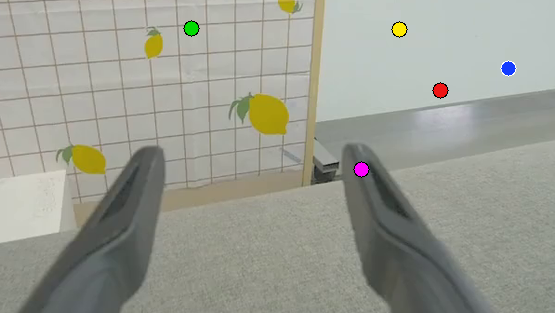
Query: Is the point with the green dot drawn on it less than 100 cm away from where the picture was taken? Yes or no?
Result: yes
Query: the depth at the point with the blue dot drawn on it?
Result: 128.4 cm
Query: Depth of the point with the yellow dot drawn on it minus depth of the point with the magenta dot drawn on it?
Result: 98.4 cm
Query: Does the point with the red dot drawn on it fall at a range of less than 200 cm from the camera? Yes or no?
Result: yes
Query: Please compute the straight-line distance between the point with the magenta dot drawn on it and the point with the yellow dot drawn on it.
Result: 106.5 cm
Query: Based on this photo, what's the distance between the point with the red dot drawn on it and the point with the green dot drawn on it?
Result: 76.1 cm
